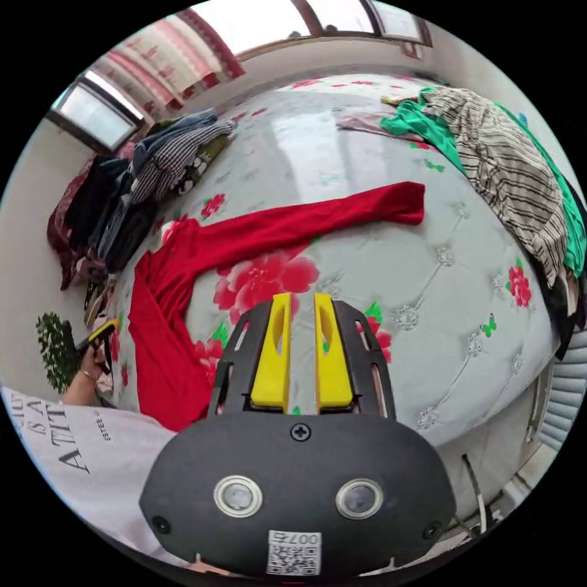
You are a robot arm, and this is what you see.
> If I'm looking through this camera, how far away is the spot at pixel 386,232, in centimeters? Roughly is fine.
25
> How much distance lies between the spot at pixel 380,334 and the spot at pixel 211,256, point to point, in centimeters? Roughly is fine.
37
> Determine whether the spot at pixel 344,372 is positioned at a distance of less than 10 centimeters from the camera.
yes
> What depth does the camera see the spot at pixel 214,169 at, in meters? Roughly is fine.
0.50
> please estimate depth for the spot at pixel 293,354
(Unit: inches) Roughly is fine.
10
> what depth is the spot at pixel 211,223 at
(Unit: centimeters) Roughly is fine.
41
